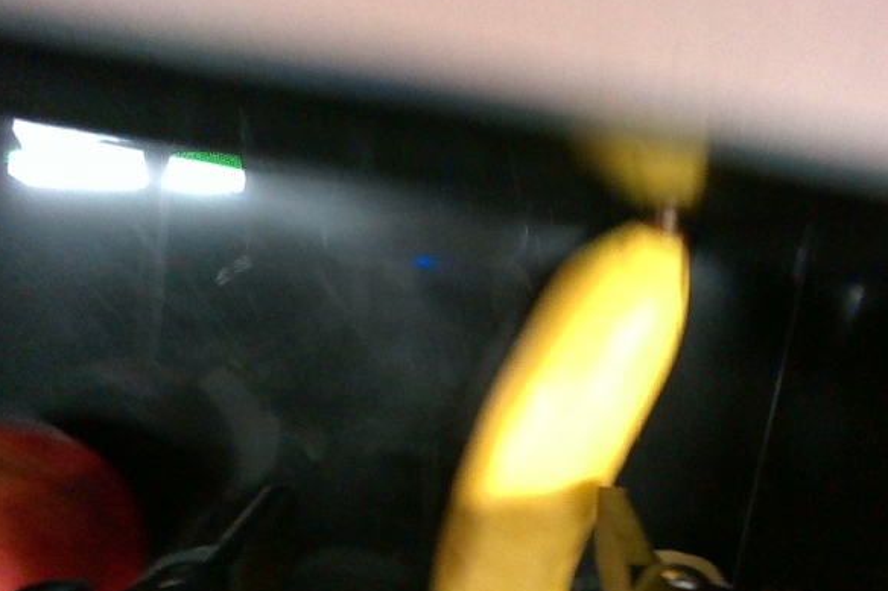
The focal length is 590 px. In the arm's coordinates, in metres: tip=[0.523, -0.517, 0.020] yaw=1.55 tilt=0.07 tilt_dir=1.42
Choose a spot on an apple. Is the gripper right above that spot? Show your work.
Apple: pixel (63, 509)
Going straight down, the gripper lands at: (445, 527)
Error right in the image ≈ -0.090 m
Error up in the image ≈ 0.018 m
Image right, in the arm's axes = (cos(yaw), sin(yaw)) = (cos(1.55), sin(1.55)) = (0.021, 1.000)
Image up, in the arm's axes = (-sin(yaw), cos(yaw)) = (-1.000, 0.021)
Move = error right * image right + error up * image up = -0.090 * (0.021, 1.000) + 0.018 * (-1.000, 0.021) = (-0.020, -0.090) m
Target = tip + move = (0.523, -0.517) + (-0.020, -0.090) = (0.503, -0.607) m
Distance to move = sqrt((-0.020)^2 + (-0.090)^2) = 0.092 m
Lined up (within 0.02 m)? 0.092 >= 0.02, so no
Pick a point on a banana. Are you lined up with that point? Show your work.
Banana: pixel (580, 380)
Going straight down, the gripper lands at: (445, 527)
Error right in the image ≈ 0.034 m
Error up in the image ≈ 0.045 m
Image right, in the arm's axes = (cos(yaw), sin(yaw)) = (cos(1.55), sin(1.55)) = (0.021, 1.000)
Image up, in the arm's axes = (-sin(yaw), cos(yaw)) = (-1.000, 0.021)
Move = error right * image right + error up * image up = 0.034 * (0.021, 1.000) + 0.045 * (-1.000, 0.021) = (-0.044, 0.035) m
Target = tip + move = (0.523, -0.517) + (-0.044, 0.035) = (0.479, -0.482) m
Distance to move = sqrt((-0.044)^2 + 0.035^2) = 0.056 m
Lined up (within 0.02 m)? 0.056 >= 0.02, so no
